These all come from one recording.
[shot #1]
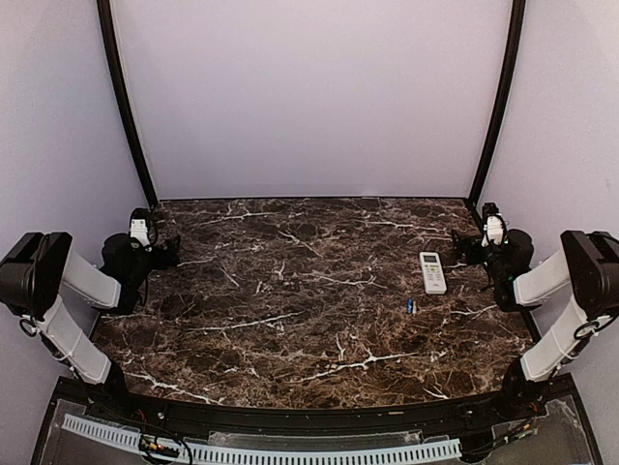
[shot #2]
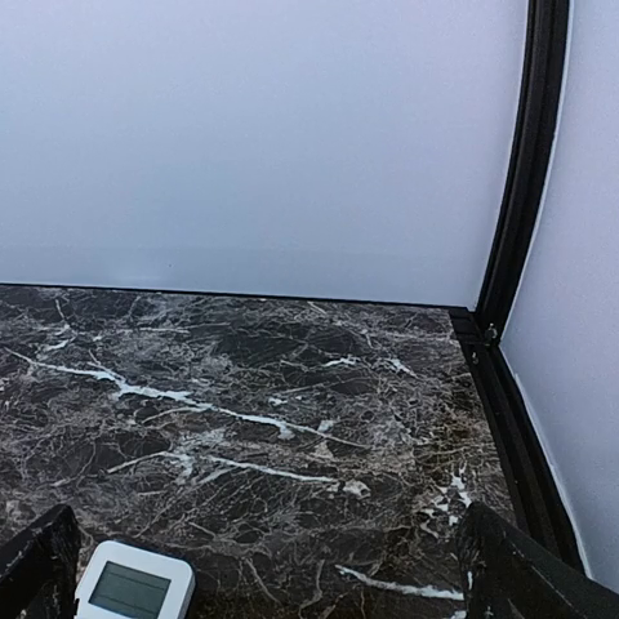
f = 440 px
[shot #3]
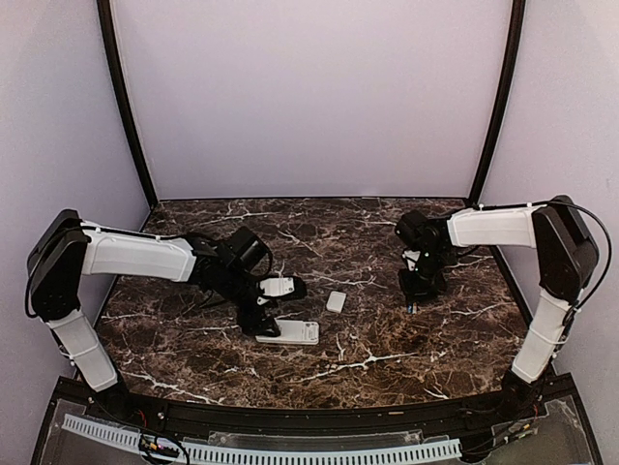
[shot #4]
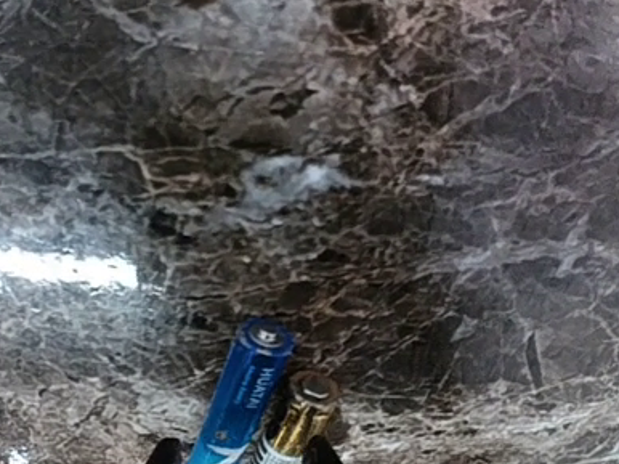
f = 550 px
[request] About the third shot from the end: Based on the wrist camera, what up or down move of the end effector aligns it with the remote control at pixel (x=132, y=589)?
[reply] Down by 4.6 inches.
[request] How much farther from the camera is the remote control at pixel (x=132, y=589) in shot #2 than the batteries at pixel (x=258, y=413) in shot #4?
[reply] 3.5 inches.
